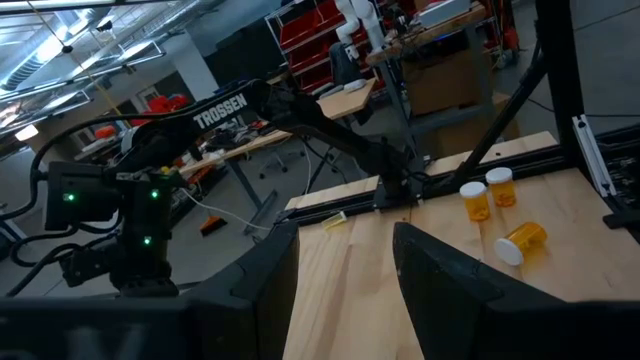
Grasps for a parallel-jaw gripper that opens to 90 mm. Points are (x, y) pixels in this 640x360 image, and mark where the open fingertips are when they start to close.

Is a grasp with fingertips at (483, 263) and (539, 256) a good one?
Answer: No

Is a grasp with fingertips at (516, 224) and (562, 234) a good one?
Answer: No

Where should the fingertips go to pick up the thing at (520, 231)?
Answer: [[490, 247], [534, 255]]

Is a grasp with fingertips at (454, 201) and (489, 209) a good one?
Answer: Yes

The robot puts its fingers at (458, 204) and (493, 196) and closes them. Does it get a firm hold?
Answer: Yes

